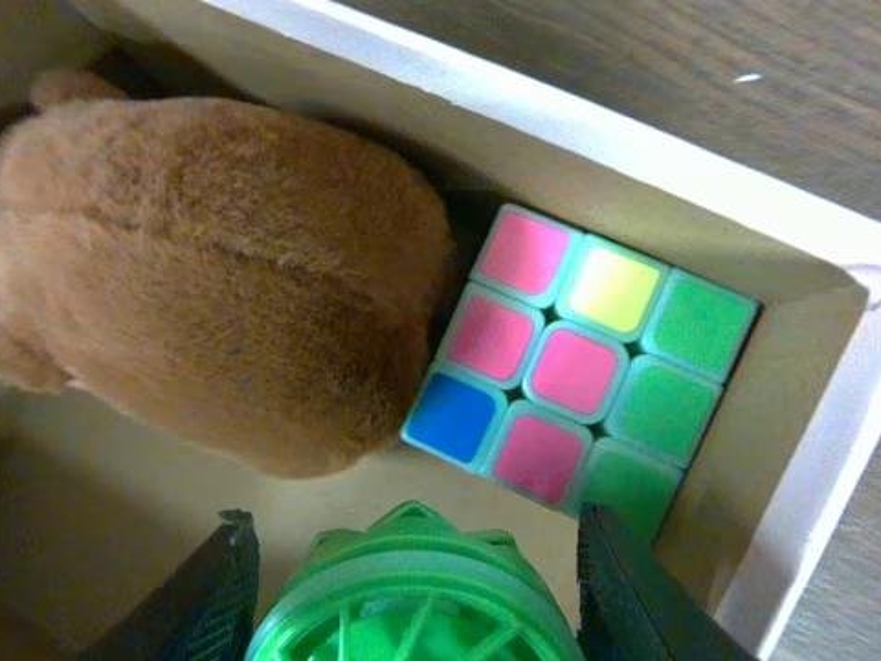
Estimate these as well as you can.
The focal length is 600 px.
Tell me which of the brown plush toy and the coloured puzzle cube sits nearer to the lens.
the brown plush toy
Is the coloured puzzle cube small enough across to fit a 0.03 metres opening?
no
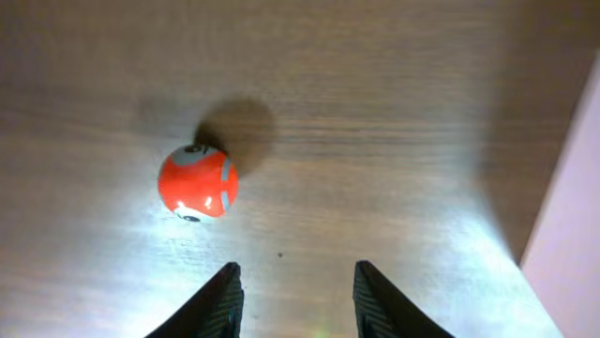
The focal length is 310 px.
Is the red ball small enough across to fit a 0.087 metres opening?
yes
